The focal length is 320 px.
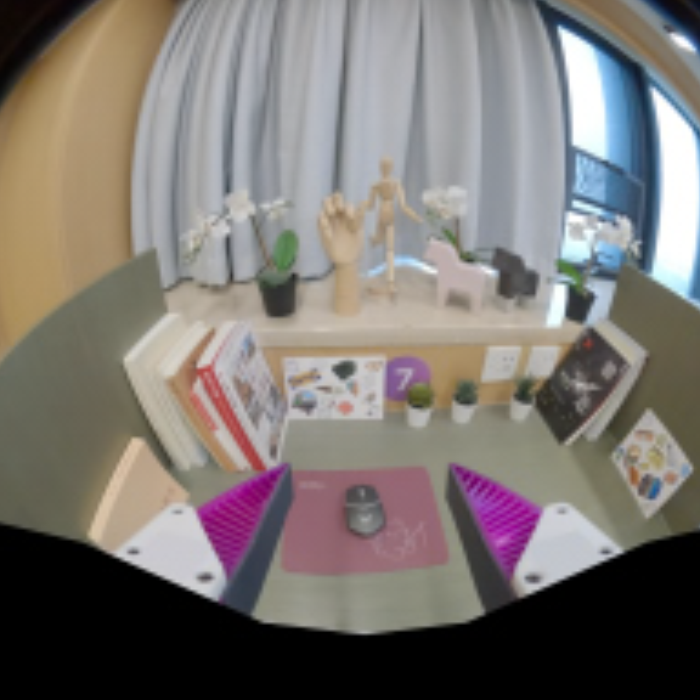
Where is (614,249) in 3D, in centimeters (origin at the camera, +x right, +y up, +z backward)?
(124.5, 47.4, -105.4)

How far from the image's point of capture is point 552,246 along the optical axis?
885 mm

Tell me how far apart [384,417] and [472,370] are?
0.226 meters

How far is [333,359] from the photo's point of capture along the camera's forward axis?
0.659 meters

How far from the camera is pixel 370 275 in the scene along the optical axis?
0.909 m

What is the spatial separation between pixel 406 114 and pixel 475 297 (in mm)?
578

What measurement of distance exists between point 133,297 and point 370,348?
472 mm

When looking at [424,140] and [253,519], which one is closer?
[253,519]

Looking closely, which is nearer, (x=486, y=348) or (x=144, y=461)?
(x=144, y=461)

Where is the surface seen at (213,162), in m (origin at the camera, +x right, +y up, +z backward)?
(-0.362, 0.483, -0.665)

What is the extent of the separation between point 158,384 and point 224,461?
7.55 inches

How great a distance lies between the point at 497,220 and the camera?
0.873 meters

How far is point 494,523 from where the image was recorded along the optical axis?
0.096 m

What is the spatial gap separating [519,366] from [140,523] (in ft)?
2.732

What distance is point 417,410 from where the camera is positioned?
2.139ft

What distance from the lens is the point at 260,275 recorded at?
625mm

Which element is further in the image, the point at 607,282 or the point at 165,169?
the point at 607,282

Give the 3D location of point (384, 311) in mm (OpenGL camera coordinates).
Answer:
(75, 84, -694)

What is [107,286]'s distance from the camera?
0.382m

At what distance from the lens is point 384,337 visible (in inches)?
25.00

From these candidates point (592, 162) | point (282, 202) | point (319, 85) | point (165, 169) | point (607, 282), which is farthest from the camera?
point (607, 282)

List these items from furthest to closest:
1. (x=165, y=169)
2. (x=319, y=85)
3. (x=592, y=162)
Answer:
(x=592, y=162)
(x=165, y=169)
(x=319, y=85)

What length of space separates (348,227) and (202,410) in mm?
431
